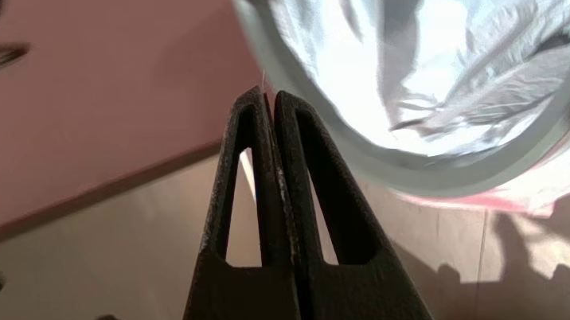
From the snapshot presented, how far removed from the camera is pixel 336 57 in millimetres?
314

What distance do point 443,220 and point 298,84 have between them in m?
0.47

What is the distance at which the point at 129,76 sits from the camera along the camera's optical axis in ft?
2.09

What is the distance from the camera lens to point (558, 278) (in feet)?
1.91

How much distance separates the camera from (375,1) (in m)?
0.29

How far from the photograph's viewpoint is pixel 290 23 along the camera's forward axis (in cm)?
33.6

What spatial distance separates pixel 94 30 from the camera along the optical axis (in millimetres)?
583

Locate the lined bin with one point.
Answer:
[437,173]

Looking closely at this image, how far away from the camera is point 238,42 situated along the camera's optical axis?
2.312ft

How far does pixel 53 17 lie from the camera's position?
0.55 metres

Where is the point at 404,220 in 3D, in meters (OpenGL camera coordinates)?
(0.182, -0.094, -0.827)

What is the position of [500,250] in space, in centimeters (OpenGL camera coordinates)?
(25.6, -10.8, -64.9)
